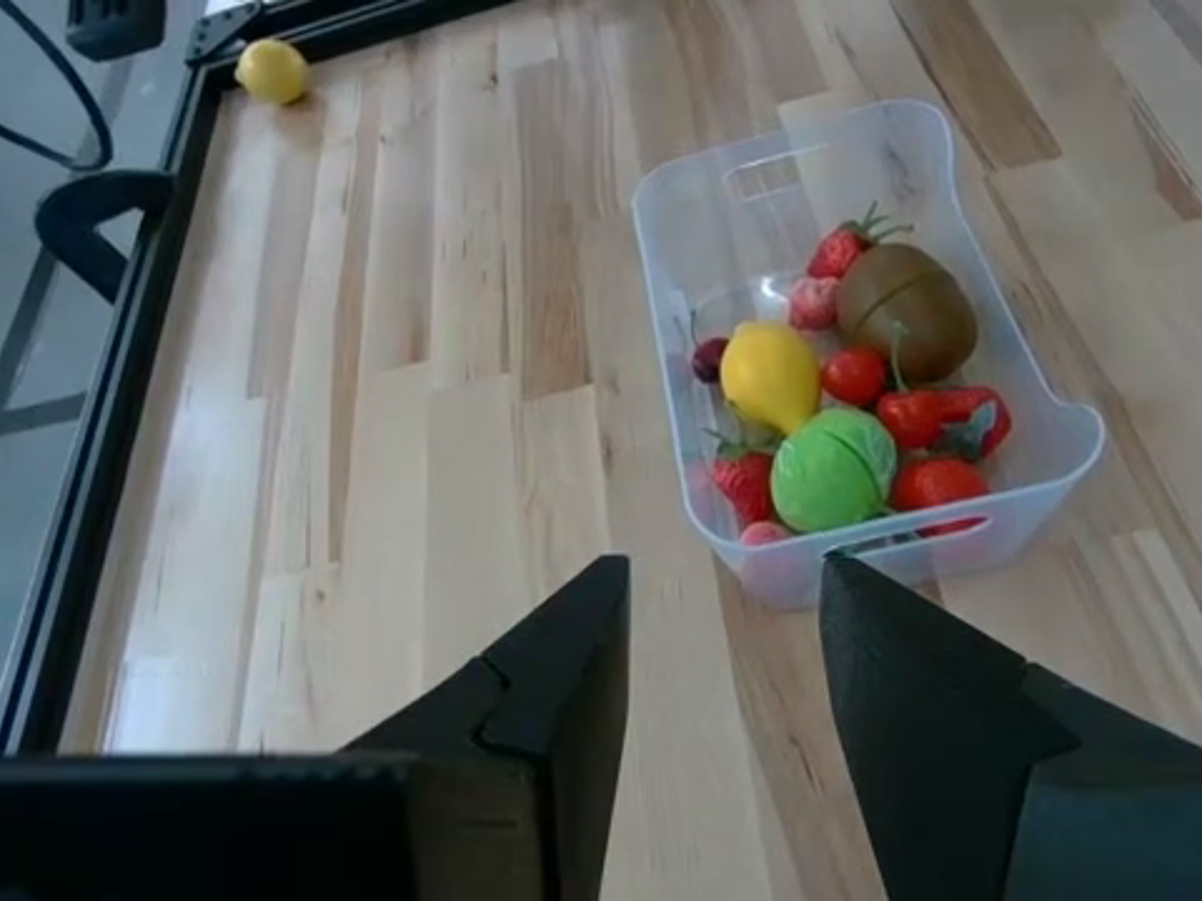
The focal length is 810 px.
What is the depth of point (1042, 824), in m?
0.06
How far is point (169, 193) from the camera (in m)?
0.54
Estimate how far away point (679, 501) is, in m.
0.37
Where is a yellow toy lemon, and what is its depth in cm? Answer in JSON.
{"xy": [770, 361], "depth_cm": 34.4}
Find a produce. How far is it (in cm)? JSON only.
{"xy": [837, 454], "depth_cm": 30.3}
